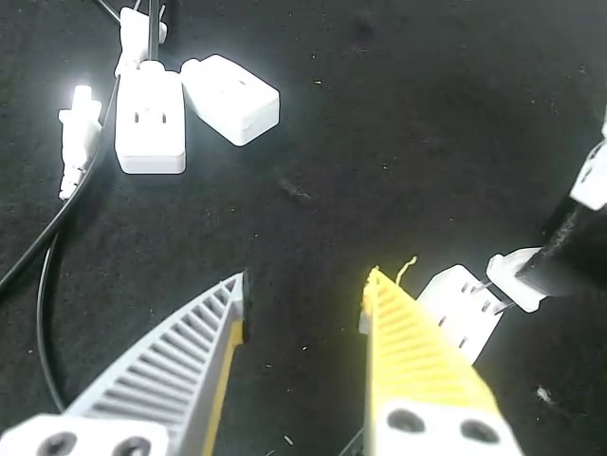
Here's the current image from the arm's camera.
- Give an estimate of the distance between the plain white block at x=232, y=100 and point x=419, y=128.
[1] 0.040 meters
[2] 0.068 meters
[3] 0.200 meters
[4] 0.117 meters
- 4
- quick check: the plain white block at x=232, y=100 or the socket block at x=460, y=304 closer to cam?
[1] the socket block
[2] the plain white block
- 1
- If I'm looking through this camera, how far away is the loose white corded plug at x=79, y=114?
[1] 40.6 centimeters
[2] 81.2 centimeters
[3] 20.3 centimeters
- 3
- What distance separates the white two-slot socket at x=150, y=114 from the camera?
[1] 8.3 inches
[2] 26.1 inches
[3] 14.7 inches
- 1
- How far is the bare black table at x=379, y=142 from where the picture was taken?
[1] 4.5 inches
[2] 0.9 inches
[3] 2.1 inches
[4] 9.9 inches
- 4
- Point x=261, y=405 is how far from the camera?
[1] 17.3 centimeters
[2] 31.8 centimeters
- 1
